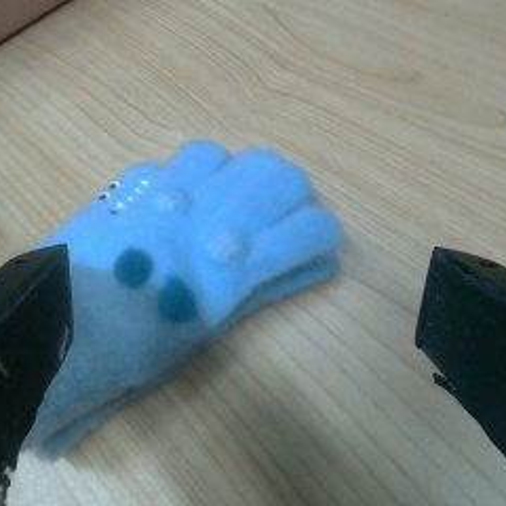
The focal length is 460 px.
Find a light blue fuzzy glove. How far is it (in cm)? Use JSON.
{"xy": [205, 237], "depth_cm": 15.4}
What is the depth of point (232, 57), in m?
0.231
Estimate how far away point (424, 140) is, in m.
0.185
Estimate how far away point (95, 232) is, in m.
0.161
